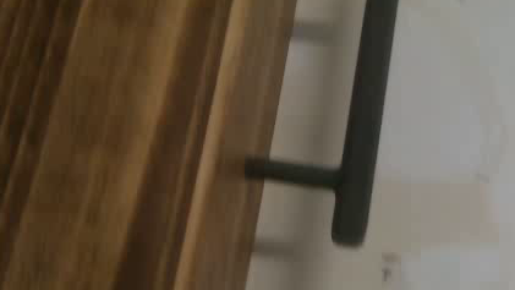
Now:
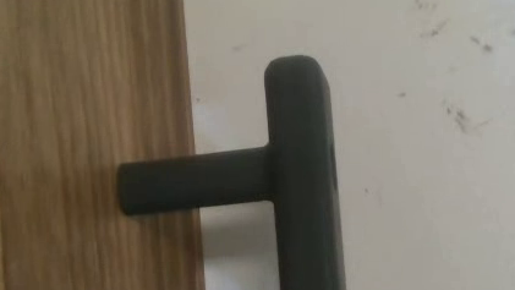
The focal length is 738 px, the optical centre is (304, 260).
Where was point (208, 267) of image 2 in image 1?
[293, 41]
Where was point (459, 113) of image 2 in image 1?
out of view
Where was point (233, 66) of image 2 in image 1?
out of view
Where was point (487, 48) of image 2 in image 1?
out of view
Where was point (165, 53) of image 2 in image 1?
out of view
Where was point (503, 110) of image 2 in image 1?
out of view
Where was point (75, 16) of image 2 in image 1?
out of view
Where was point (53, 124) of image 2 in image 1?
out of view
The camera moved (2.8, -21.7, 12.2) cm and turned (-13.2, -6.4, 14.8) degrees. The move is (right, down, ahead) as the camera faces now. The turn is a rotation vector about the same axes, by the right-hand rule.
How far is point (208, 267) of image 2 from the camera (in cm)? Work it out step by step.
Match in image 1: (293, 41)
Lens distortion: small
With the camera's turn undone = (293, 41) rotated by (13.2, 6.4, -14.8) degrees = (293, -159)
Disparity in y = -159 - 267 = -426 px
Pixels from centre = -159 - 260 = -419 px
Depth = (focal length * move down - pixels from centre * move ahead) / disparity = (738 * (-21.7) - (-419) * 12.2) / (-426) = (-16014.6 - (-5111.8)) / (-426) = -10902.8 / (-426) = 25.6 cm
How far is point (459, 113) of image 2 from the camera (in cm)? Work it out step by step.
Match in image 1: out of view, so can't triangulate
Estimated depth ≈ 24.1 cm
